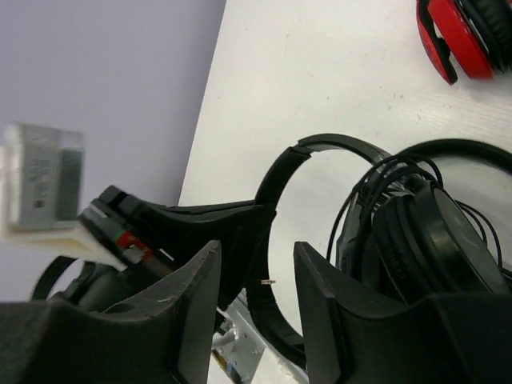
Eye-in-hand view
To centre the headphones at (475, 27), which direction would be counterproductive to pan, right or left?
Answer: left
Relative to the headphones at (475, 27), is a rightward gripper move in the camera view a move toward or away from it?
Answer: toward
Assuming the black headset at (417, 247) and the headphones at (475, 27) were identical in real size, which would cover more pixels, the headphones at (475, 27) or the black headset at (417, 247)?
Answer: the black headset
